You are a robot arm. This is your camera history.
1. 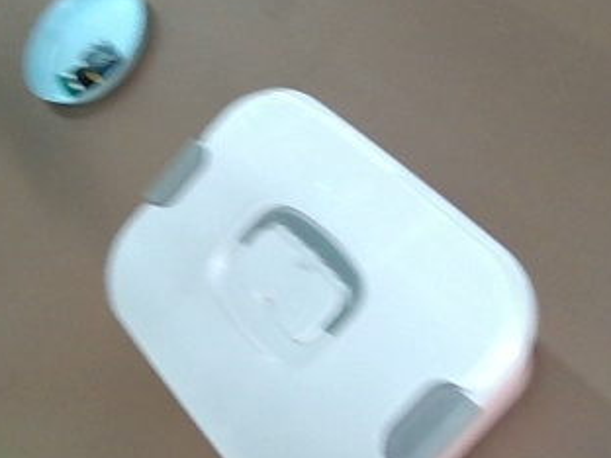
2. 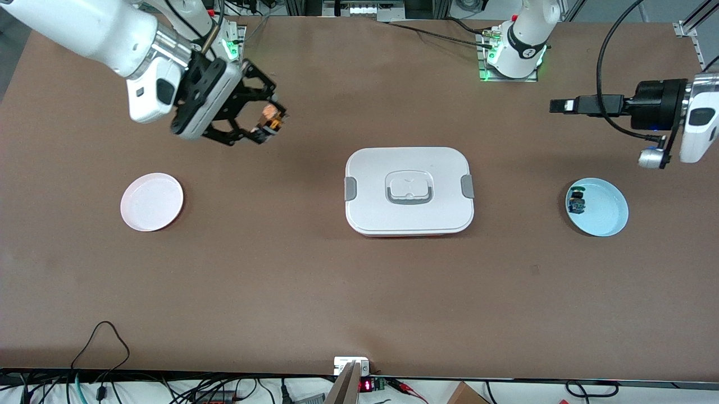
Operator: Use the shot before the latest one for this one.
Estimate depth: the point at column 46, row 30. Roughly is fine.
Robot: 105 centimeters.
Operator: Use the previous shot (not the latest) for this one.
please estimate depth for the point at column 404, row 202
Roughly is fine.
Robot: Roughly 55 centimeters from the viewpoint.
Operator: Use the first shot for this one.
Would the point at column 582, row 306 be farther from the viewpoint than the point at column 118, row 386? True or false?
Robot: false
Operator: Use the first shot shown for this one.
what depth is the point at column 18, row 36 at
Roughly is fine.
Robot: The depth is 111 centimeters.
